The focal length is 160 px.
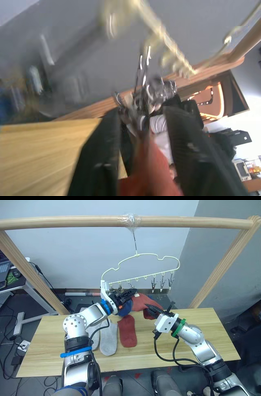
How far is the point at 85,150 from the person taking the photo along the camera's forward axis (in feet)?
0.231

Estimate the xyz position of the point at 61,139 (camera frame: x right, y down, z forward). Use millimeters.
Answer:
(-146, 90, 338)

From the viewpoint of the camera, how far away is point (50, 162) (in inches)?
11.58

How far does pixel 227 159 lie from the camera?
0.219ft

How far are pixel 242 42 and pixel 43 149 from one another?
485mm

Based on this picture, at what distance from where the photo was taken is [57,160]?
310mm

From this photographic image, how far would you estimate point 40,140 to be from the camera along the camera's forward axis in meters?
0.289

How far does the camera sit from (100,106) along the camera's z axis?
0.518 meters

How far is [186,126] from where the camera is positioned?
0.078 m

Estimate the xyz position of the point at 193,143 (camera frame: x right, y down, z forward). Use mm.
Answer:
(27, 20, 69)

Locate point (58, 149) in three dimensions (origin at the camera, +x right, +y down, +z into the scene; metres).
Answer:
(-0.145, 0.106, 0.321)

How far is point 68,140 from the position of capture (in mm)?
353

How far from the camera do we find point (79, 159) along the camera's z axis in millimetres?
68
